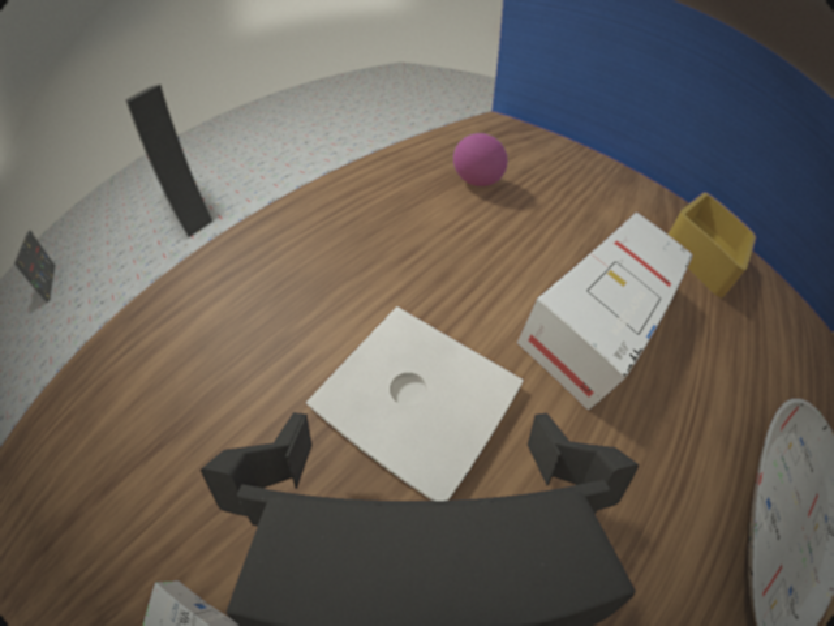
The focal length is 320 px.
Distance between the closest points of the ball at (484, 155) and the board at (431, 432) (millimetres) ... 168 millimetres
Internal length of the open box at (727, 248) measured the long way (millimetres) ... 140 millimetres
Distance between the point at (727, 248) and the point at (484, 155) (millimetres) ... 357 millimetres
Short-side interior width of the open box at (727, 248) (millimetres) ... 84 millimetres
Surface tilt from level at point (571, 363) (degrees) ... 90°
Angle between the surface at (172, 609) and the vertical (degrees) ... 89°
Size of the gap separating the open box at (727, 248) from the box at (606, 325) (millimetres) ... 65 millimetres
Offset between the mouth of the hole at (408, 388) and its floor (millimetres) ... 6 millimetres
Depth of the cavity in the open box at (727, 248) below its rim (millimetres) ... 39 millimetres
